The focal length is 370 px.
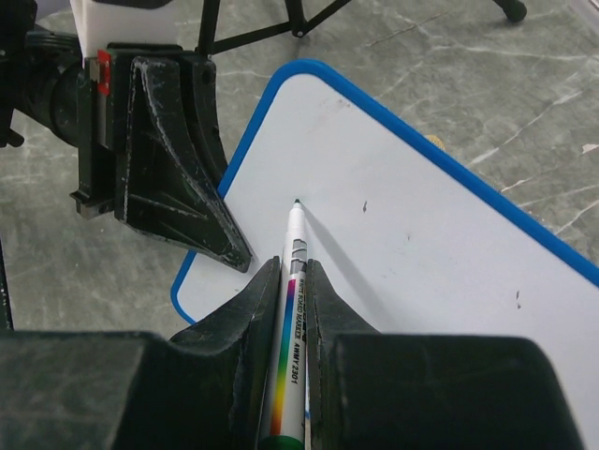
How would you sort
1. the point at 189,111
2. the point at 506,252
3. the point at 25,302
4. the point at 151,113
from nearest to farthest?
1. the point at 506,252
2. the point at 151,113
3. the point at 189,111
4. the point at 25,302

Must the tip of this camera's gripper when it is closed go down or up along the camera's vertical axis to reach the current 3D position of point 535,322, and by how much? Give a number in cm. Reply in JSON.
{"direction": "down", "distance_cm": 2.7}

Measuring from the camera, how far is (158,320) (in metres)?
0.364

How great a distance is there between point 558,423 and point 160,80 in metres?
0.197

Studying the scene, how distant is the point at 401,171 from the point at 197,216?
118 millimetres

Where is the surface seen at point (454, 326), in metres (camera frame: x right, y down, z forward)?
(0.073, 0.051, 0.182)

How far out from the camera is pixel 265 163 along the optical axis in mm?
190

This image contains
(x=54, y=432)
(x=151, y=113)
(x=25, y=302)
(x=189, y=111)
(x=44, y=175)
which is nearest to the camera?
(x=54, y=432)

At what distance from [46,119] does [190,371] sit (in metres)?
0.234

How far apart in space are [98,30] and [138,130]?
0.048m

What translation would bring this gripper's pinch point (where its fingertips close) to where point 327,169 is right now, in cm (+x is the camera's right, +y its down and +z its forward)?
(1.5, -4.4, 2.8)

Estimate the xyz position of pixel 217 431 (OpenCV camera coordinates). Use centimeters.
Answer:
(-1.5, 3.4, 5.9)

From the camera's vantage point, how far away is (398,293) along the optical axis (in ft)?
0.618

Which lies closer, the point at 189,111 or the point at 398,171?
the point at 398,171

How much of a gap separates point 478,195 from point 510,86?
0.311 m

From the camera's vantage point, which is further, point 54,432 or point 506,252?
point 506,252

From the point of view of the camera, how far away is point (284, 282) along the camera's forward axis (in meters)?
0.129

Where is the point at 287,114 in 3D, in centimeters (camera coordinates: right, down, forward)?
(-0.9, -5.1, 17.3)

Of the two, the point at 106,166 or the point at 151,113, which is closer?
the point at 151,113

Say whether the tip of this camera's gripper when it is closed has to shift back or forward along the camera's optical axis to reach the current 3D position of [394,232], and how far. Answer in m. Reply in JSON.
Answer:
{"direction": "forward", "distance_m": 0.028}

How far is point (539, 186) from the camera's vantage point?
35.7cm

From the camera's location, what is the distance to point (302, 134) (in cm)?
17.5

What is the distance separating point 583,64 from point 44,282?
2.054 ft

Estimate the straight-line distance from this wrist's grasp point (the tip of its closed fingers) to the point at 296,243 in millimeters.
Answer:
10

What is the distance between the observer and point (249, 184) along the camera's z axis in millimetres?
199

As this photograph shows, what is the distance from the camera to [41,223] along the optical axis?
0.415 m

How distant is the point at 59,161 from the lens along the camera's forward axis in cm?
43.8
